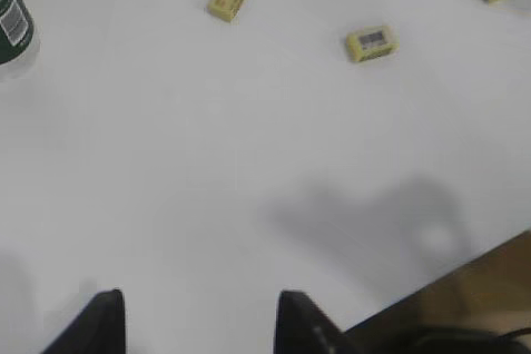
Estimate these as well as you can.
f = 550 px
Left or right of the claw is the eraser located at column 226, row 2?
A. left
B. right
B. right
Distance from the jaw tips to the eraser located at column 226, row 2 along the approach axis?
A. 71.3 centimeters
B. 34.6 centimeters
B. 34.6 centimeters
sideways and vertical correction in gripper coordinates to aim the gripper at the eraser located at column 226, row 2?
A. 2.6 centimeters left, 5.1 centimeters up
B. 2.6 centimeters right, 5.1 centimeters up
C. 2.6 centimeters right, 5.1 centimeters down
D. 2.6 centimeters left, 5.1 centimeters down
B. 2.6 centimeters right, 5.1 centimeters up
